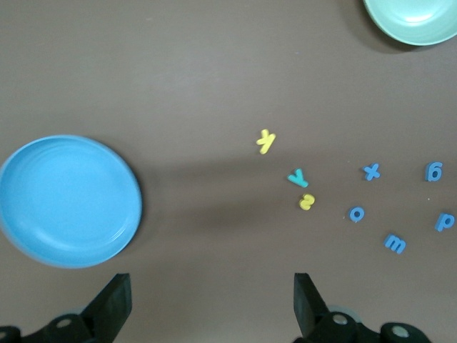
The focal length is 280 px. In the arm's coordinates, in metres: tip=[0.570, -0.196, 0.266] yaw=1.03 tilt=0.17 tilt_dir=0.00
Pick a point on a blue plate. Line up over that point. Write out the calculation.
Blue plate: pixel (70, 196)
Spot straight below the gripper: (208, 174)
Offset right in the image ≈ -0.206 m
Offset up in the image ≈ -0.021 m
Image right, in the arm's axes = (cos(yaw), sin(yaw)) = (cos(1.03), sin(1.03)) = (0.515, 0.857)
Image up, in the arm's axes = (-sin(yaw), cos(yaw)) = (-0.857, 0.515)
Move = offset right × image right + offset up × image up = -0.206 × (0.515, 0.857) + (-0.021) × (-0.857, 0.515) = (-0.088, -0.187) m
Goal = tip + move = (0.570, -0.196) + (-0.088, -0.187) = (0.482, -0.383) m
Distance to move = √((-0.088)² + (-0.187)²) = 0.207 m
Lined up before moving (within 0.02 m)? 0.207 ≥ 0.02, so no
